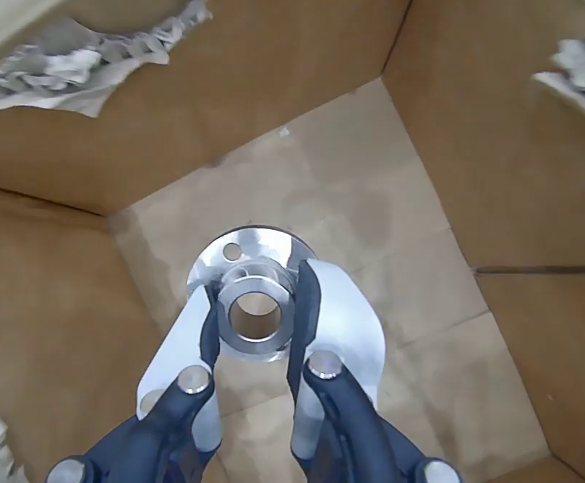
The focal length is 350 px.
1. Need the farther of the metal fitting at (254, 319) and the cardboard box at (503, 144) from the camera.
The cardboard box.
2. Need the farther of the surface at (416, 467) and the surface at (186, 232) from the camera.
The surface at (186, 232).
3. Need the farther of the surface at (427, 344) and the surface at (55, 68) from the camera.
The surface at (427, 344).
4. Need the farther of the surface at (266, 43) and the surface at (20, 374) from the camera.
The surface at (266, 43).
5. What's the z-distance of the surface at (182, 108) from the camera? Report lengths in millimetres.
About 184 mm.
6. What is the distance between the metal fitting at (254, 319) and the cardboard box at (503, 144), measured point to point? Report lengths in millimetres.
About 131 mm.
